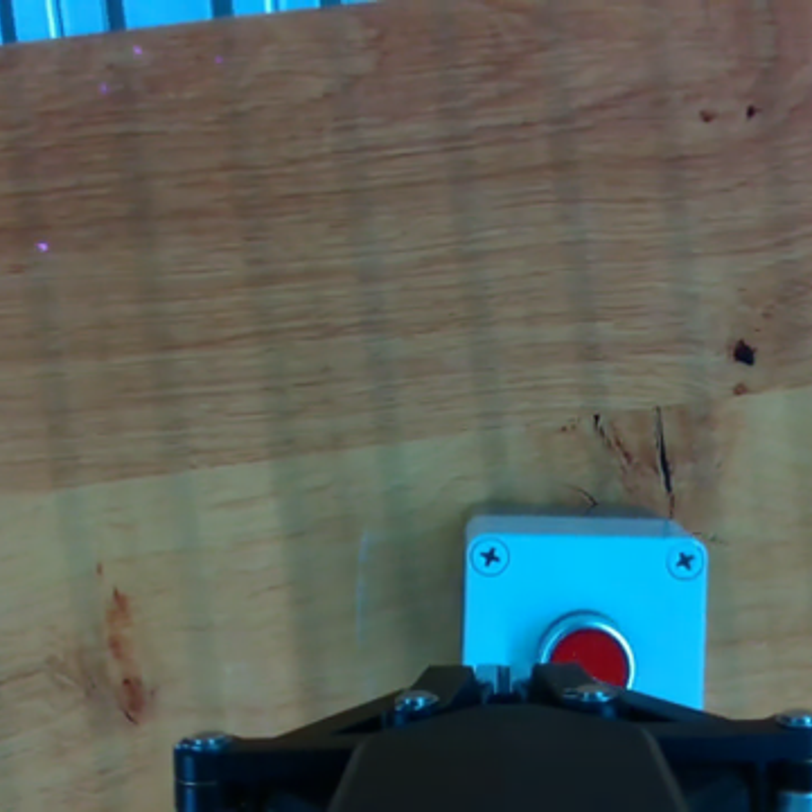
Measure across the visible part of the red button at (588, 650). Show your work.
Physical size ~ 2.1 cm
Edge pixels: (560, 640), (628, 665)
Apparent size = sqrt((628 - 560)**2 + (665 - 640)**2) = 72 px
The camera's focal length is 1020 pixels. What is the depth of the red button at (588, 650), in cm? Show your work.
Depth = focal length * physical size / apparent size = 1020 * 2.1 / 72 = 29.8 cm
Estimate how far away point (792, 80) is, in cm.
39.2
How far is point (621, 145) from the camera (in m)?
0.39
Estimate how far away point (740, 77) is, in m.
0.39
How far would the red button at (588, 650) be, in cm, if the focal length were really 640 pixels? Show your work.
Depth = focal length * physical size / apparent size = 640 * 2.1 / 72 = 18.7 cm
